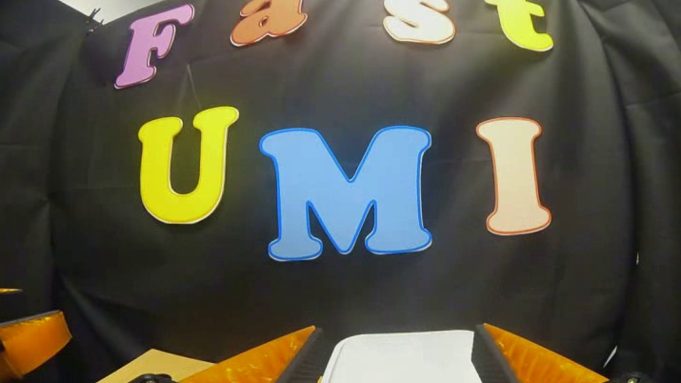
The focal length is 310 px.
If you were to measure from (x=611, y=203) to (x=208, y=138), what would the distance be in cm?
98.1

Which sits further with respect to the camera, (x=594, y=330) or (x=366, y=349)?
(x=594, y=330)

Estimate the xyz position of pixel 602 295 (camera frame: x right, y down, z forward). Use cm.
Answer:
(66.1, 30.8, 52.7)

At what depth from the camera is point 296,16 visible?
25.52 inches

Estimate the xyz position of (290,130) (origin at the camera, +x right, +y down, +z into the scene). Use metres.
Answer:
(-0.106, -0.143, 0.619)

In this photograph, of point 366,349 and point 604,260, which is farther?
point 604,260

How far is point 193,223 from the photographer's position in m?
0.63

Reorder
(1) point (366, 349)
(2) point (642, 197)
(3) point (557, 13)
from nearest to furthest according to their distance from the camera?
1. (1) point (366, 349)
2. (2) point (642, 197)
3. (3) point (557, 13)

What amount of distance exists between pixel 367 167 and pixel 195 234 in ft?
1.35

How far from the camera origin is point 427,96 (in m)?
0.61

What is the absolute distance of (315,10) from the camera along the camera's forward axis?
2.124ft

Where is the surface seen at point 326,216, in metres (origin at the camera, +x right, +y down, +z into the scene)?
(-0.029, 0.056, 0.603)

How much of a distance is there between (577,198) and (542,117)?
0.24 metres

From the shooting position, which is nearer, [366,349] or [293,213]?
[366,349]

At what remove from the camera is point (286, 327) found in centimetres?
60.8

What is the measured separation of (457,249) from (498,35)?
61.2cm

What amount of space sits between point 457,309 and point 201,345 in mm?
638

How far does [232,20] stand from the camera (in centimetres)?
64.9

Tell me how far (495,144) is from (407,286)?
0.40 metres

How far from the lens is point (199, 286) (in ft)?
2.04

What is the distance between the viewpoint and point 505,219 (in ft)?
1.91

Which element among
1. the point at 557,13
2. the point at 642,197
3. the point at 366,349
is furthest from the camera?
the point at 557,13

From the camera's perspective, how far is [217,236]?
622 mm
